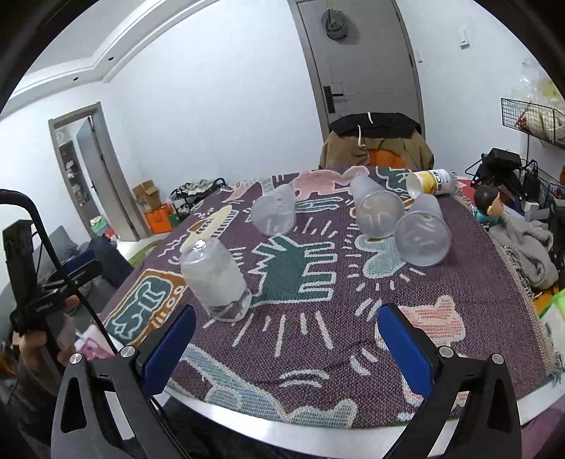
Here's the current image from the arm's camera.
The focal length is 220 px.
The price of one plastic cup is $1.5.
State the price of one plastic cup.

One plastic cup costs $1.5.

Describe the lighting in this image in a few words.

Bright, even indoor lighting.

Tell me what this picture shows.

A wide-angle view of a white-walled room shows a table covered with a dark patterned cloth, with several translucent cups and a can on it and black and blue gripper fingers in the foreground.

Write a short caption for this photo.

Clear plastic cups and a can lie scattered on a patterned cloth in front of a robot gripper.

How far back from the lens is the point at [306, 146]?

1.76 meters

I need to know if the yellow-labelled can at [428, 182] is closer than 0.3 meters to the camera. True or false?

false

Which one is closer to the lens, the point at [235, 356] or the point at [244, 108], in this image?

the point at [235, 356]

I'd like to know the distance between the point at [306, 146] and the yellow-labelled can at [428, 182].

1.54 meters

